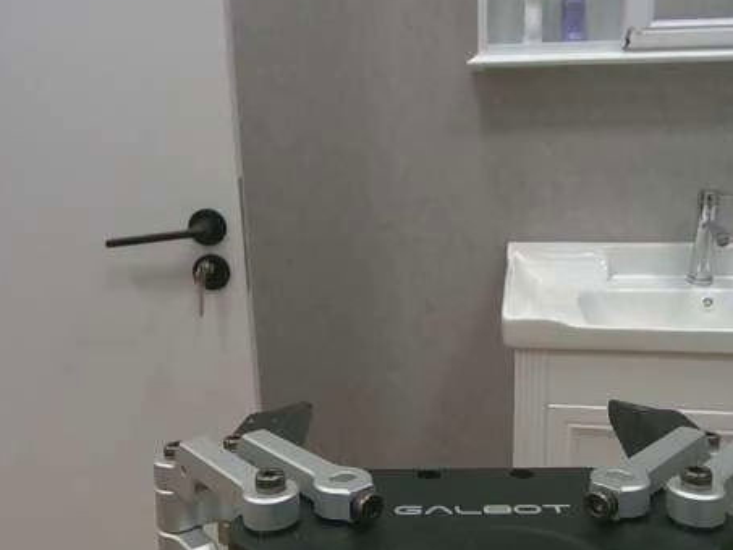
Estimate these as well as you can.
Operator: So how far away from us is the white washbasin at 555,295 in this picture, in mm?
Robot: 1169 mm.
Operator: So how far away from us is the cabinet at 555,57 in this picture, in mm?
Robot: 1147 mm.
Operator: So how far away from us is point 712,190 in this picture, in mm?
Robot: 1156 mm.
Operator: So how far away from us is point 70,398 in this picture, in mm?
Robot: 991 mm.
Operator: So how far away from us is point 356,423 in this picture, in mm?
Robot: 1558 mm.
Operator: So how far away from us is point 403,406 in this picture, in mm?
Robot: 1519 mm.
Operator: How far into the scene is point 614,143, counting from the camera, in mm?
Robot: 1264 mm.
